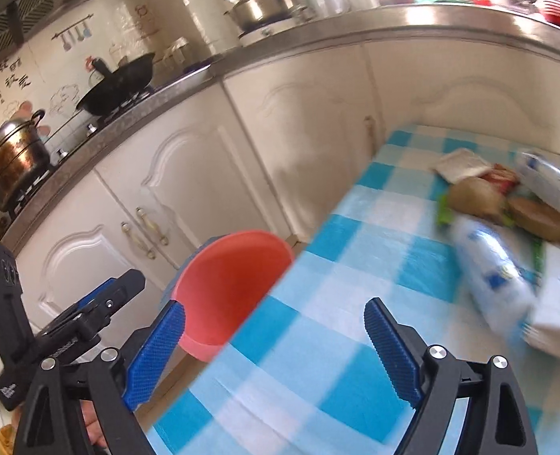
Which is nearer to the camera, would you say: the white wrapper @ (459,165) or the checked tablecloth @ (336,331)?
That would be the checked tablecloth.

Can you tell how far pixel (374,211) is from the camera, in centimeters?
The depth is 25.1 cm.

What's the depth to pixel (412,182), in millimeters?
261 mm or so.

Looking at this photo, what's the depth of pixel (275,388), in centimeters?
15.2 cm from the camera.

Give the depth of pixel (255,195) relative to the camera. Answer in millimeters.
It's 799 mm away.

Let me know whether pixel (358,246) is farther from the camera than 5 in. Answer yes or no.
Yes

